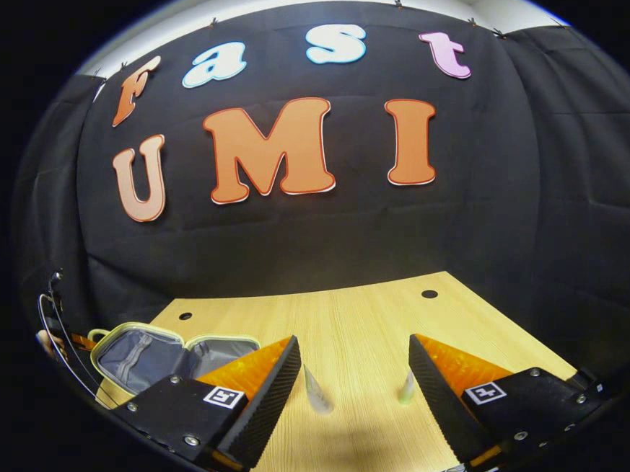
Prompt: Depth estimate for the greenish tube seen at <405, 388>, please. (in cm) Leave out the unit.
Response: 31.4

Prompt: Where along the depth axis is the table seen at <353, 318>, counting from the camera, in cm? Leave out the unit.
Response: 59.4

Prompt: How far is it from the greenish tube seen at <405, 388> over to the table seen at <353, 318>, in cm? Leave out the unit.
Response: 29.1

Prompt: Estimate the camera's range to pixel <219, 269>. (in cm) Leave out the unit.
Response: 73.5

Prompt: What's the depth to pixel <394, 131>, in cm? Leave out the unit.
Response: 57.6

Prompt: Camera distance of pixel <417, 176>, in cm? Leave out the unit.
Response: 63.0

Prompt: Say the depth of pixel <423, 112>. (in cm) Leave out the unit.
Response: 54.8

Prompt: I'd like the distance from the camera to pixel <423, 86>. (in cm) Leave out the unit.
Response: 51.4

